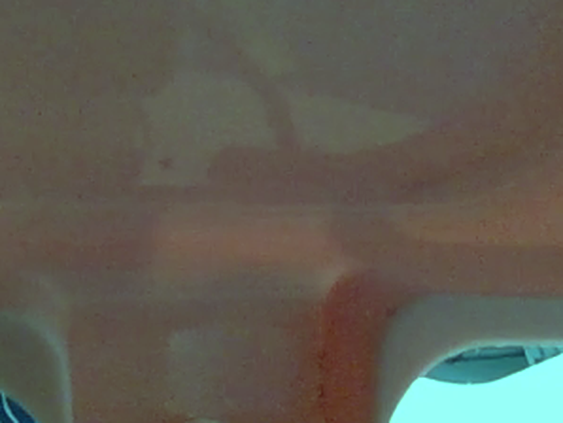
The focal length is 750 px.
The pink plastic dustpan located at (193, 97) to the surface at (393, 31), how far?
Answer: Approximately 24 mm
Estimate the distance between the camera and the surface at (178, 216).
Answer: Approximately 80 mm
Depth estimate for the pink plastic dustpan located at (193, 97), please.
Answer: Approximately 84 mm
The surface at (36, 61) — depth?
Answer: Approximately 79 mm
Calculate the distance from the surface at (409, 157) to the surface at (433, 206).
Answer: Approximately 7 mm
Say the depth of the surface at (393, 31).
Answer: Approximately 89 mm
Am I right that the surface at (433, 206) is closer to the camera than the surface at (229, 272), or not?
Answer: No
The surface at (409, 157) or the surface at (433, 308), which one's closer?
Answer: The surface at (433, 308)
